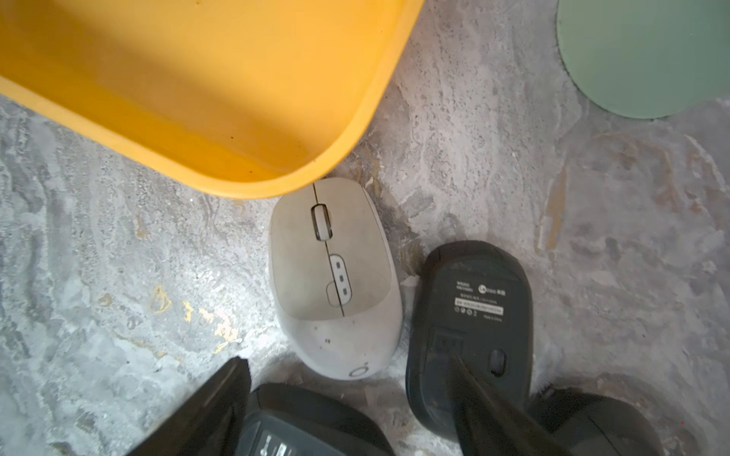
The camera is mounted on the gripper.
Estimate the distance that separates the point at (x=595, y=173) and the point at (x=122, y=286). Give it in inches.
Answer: ~11.6 in
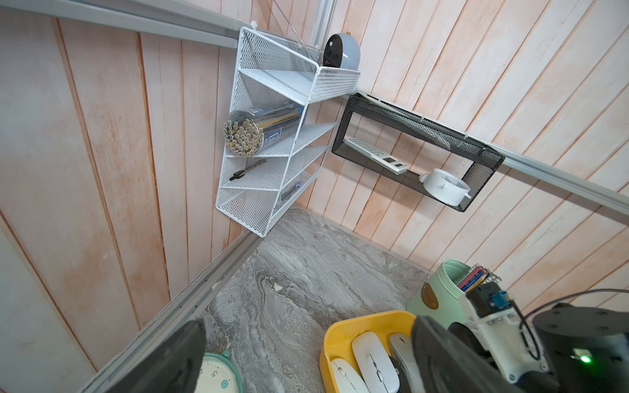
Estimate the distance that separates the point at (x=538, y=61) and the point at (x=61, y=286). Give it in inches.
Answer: ~34.0 in
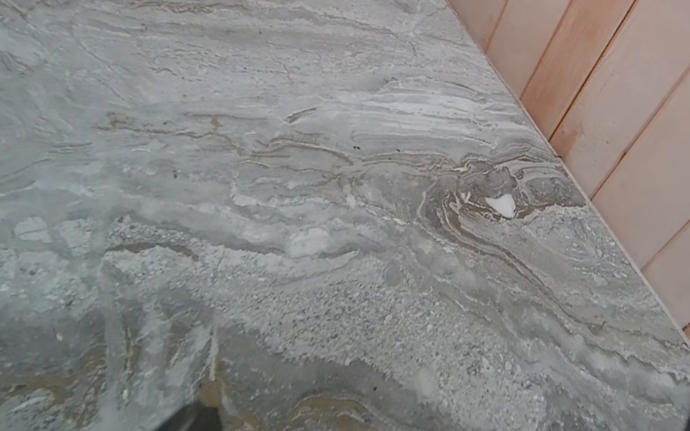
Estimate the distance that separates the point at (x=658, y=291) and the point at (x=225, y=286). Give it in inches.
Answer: ~12.7 in
